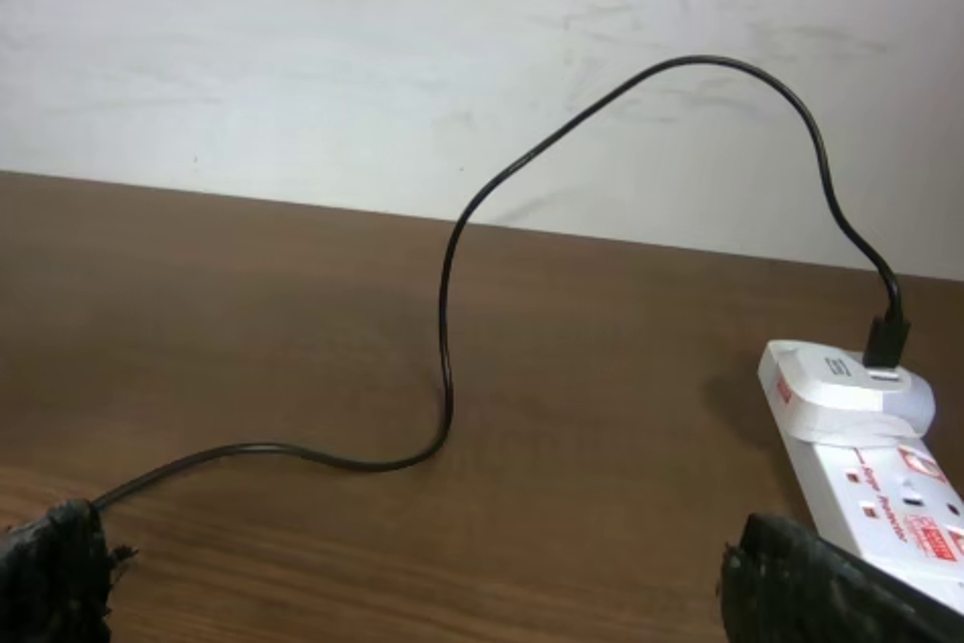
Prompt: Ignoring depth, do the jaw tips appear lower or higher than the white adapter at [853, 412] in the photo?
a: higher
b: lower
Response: b

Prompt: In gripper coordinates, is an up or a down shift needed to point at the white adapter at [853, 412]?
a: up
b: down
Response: b

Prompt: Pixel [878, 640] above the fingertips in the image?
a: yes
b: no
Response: b

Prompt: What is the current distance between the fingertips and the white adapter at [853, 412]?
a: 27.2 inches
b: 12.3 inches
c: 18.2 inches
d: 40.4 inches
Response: b

